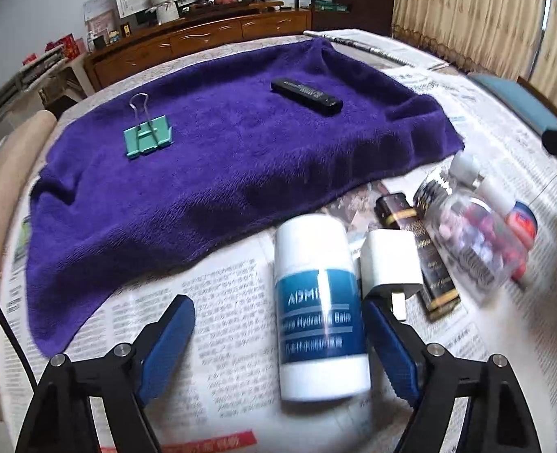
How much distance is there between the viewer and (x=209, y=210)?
0.120 meters

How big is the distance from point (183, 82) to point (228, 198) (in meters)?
0.205

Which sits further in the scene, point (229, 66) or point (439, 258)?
point (229, 66)

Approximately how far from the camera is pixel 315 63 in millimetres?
262

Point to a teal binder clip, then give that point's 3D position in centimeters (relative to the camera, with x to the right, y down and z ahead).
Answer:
(147, 139), at (-11.3, -7.5, 18.6)

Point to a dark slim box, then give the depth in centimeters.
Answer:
(433, 271), 11.6 centimeters

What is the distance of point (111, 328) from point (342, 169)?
0.164 meters

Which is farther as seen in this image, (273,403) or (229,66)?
(229,66)

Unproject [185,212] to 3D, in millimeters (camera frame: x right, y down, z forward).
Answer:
(-45, -7, 115)

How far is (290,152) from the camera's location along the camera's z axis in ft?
0.420

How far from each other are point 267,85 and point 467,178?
22.2 centimetres

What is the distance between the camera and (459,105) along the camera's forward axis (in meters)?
0.244

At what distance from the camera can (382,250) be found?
0.106m

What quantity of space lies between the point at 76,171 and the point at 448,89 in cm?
48.5

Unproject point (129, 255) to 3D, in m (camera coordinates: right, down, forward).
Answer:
(-0.077, 0.015, 0.112)

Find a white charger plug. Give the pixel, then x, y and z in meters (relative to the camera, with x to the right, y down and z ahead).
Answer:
(390,267), at (0.049, 0.018, 0.102)

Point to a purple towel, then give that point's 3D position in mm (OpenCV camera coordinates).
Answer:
(217, 160), at (-45, -48, 177)

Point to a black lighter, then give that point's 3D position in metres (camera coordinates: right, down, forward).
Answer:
(307, 96), at (0.027, -0.121, 0.211)

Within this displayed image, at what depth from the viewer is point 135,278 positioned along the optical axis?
12.7 centimetres

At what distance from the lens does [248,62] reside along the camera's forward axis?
251 millimetres

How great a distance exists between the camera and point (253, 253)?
136mm

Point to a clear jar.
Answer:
(474, 238)
